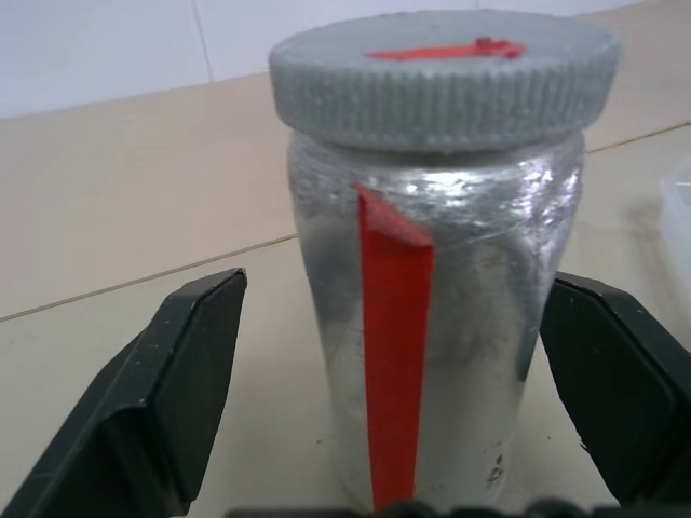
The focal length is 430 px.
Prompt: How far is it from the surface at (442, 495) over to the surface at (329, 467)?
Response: 2.5 cm.

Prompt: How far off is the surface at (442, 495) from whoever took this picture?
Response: 8.8 cm.

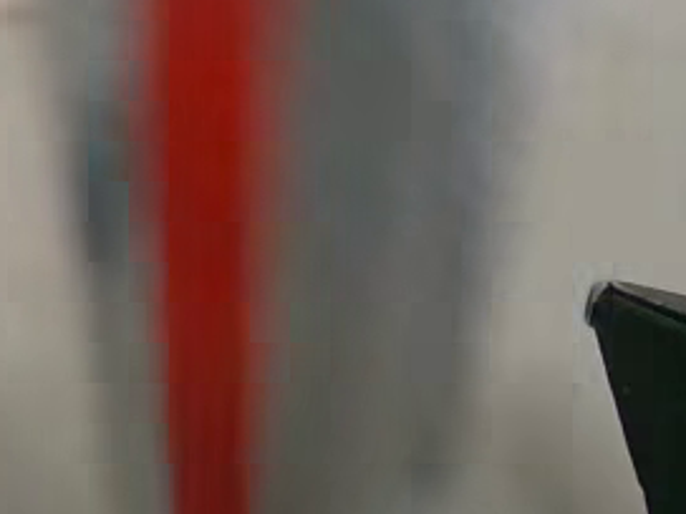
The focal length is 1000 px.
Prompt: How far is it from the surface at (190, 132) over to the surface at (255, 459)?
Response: 4.0 cm.

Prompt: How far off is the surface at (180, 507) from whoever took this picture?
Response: 10.7 cm.

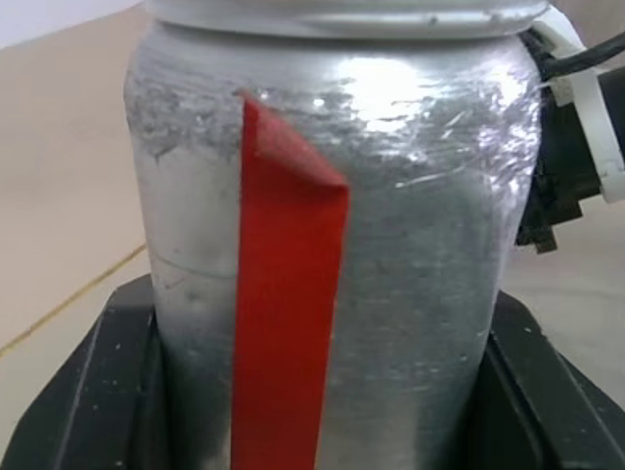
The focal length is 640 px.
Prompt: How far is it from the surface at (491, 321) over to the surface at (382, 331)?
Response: 2.2 cm.

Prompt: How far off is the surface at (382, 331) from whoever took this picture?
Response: 6.3 cm.

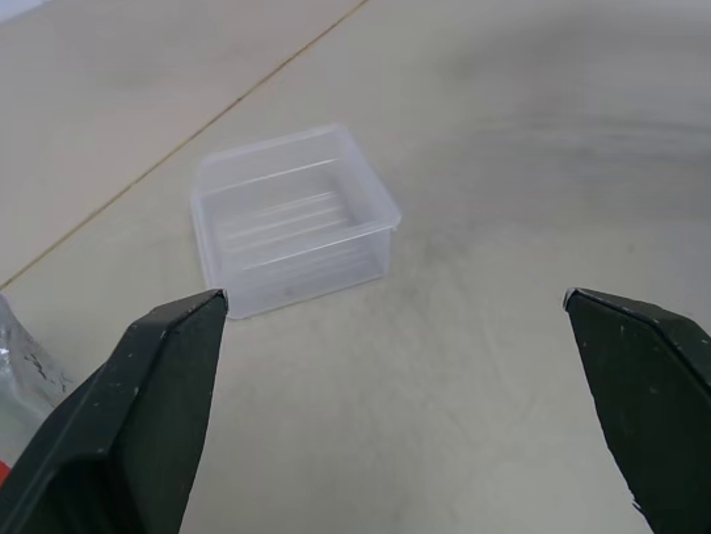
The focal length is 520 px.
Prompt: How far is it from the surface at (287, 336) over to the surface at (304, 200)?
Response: 9.8 cm.

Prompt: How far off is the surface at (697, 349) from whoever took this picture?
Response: 7.1 cm.

